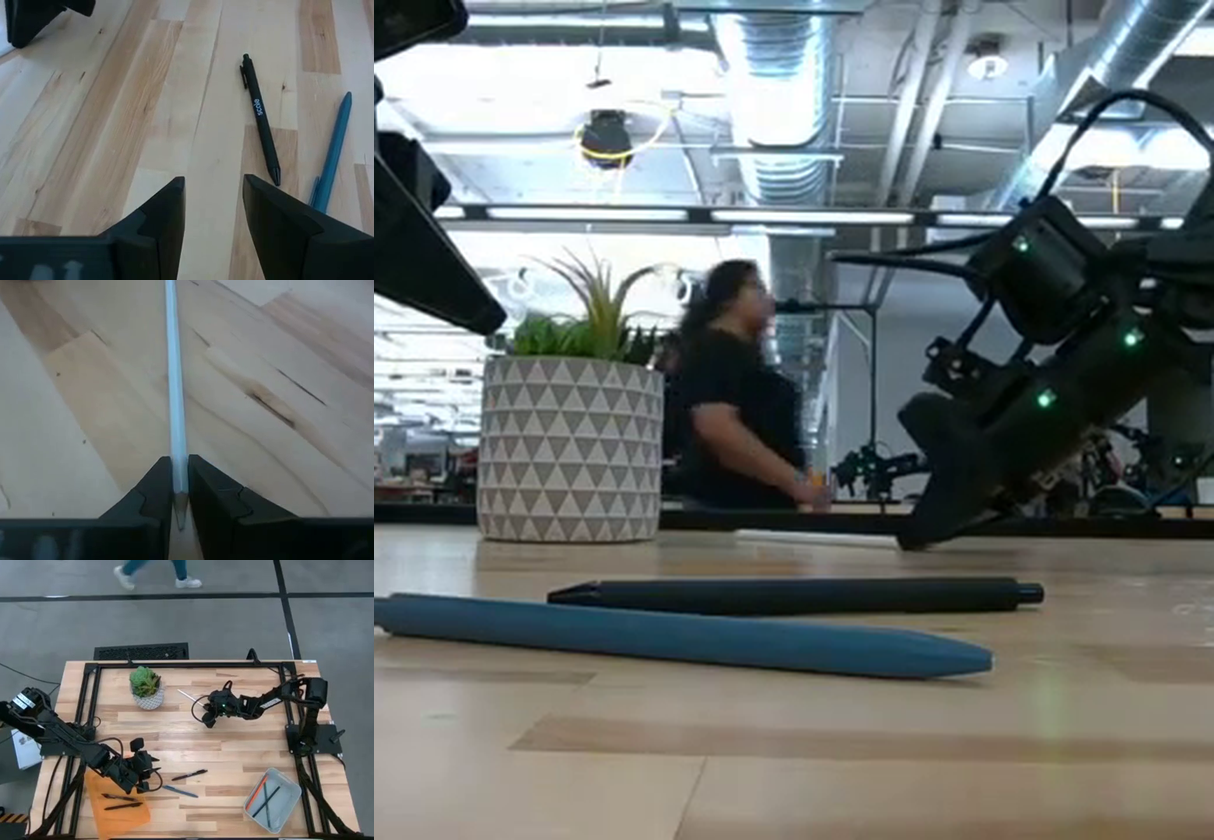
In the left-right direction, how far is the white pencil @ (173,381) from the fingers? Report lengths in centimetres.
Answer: left 0.3 cm
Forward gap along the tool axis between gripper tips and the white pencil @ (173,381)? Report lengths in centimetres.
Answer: 1.9 cm
